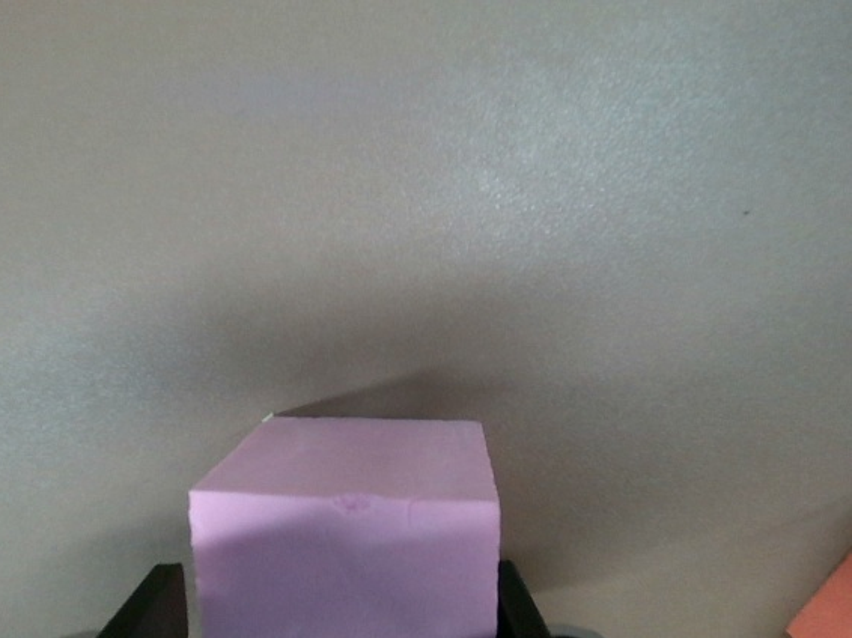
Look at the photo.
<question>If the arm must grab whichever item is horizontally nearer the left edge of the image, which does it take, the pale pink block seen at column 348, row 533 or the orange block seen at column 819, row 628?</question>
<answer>the pale pink block</answer>
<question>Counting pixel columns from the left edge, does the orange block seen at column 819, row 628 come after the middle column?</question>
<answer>yes</answer>
